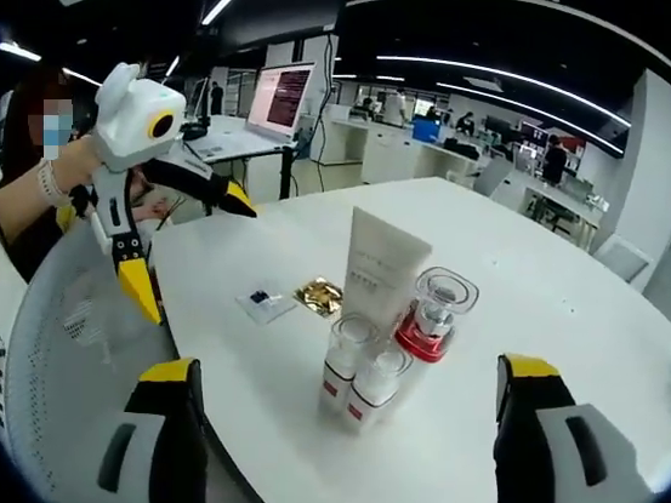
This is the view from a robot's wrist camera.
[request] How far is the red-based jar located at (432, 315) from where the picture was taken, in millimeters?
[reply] 149
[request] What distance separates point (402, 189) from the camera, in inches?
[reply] 33.8
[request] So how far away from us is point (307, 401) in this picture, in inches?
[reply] 9.0
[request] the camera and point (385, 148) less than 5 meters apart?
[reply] Yes
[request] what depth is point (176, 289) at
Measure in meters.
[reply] 0.334
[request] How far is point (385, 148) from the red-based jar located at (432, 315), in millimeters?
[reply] 2957
